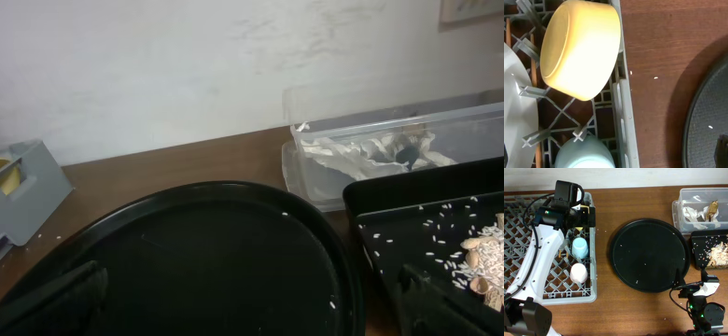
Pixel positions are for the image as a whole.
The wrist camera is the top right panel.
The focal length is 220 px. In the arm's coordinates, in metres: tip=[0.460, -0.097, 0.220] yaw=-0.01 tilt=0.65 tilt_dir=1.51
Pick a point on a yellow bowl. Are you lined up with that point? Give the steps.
Yellow bowl: at (580, 48)
Spot straight below the gripper: (606, 125)
Gap right in the picture: about -0.026 m
Gap up in the picture: about 0.075 m
Picture right, in the arm's axes = (cos(yaw), sin(yaw)) = (cos(-0.01), sin(-0.01)) = (1.000, -0.010)
Picture up, in the arm's axes = (-sin(yaw), cos(yaw)) = (0.010, 1.000)
Move = gap right * picture right + gap up * picture up = -0.026 * (1.000, -0.010) + 0.075 * (0.010, 1.000) = (-0.025, 0.075) m
Goal = tip + move = (0.460, -0.097) + (-0.025, 0.075) = (0.435, -0.022) m
Distance to move = sqrt((-0.025)^2 + 0.075^2) = 0.079 m
Lined up (within 0.02 m)? 0.079 >= 0.02, so no
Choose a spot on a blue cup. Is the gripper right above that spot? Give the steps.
Blue cup: at (587, 165)
Spot straight below the gripper: (606, 125)
Gap right in the picture: about -0.019 m
Gap up in the picture: about -0.033 m
Picture right, in the arm's axes = (cos(yaw), sin(yaw)) = (cos(-0.01), sin(-0.01)) = (1.000, -0.010)
Picture up, in the arm's axes = (-sin(yaw), cos(yaw)) = (0.010, 1.000)
Move = gap right * picture right + gap up * picture up = -0.019 * (1.000, -0.010) + (-0.033) * (0.010, 1.000) = (-0.019, -0.033) m
Goal = tip + move = (0.460, -0.097) + (-0.019, -0.033) = (0.441, -0.130) m
Distance to move = sqrt((-0.019)^2 + (-0.033)^2) = 0.038 m
Lined up (within 0.02 m)? 0.038 >= 0.02, so no
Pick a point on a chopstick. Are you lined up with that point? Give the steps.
Chopstick: at (508, 33)
Spot straight below the gripper: (606, 125)
Gap right in the picture: about -0.146 m
Gap up in the picture: about 0.133 m
Picture right, in the arm's axes = (cos(yaw), sin(yaw)) = (cos(-0.01), sin(-0.01)) = (1.000, -0.010)
Picture up, in the arm's axes = (-sin(yaw), cos(yaw)) = (0.010, 1.000)
Move = gap right * picture right + gap up * picture up = -0.146 * (1.000, -0.010) + 0.133 * (0.010, 1.000) = (-0.145, 0.134) m
Goal = tip + move = (0.460, -0.097) + (-0.145, 0.134) = (0.315, 0.037) m
Distance to move = sqrt((-0.145)^2 + 0.134^2) = 0.197 m
Lined up (within 0.02 m)? 0.197 >= 0.02, so no
